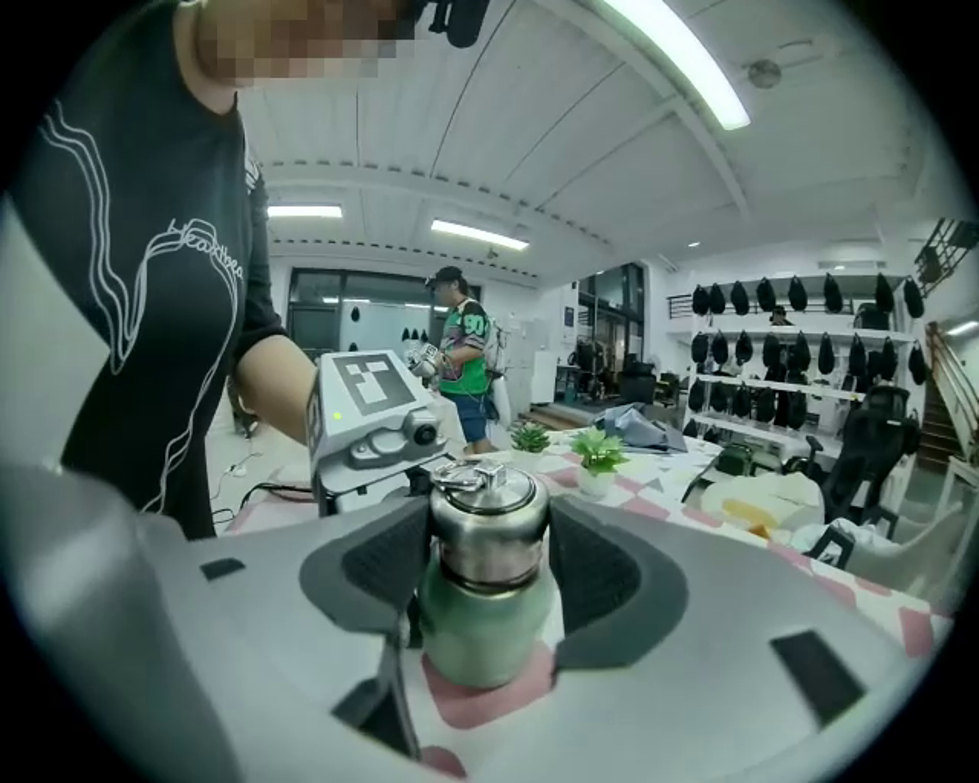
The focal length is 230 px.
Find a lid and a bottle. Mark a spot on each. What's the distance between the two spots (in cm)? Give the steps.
Lid: at (484, 488), depth: about 9.0 cm
Bottle: at (487, 588), depth: about 8.1 cm
Difference in the image plane: about 4.5 cm
Depth difference = 9.0 - 8.1 = 0.9 cm
Total distance = sqrt(difference in the image plane^2 + depth difference^2) = sqrt(4.5^2 + 0.9^2) = 4.6 cm
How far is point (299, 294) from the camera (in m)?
3.23
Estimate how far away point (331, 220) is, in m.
2.36
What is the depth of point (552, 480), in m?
0.37
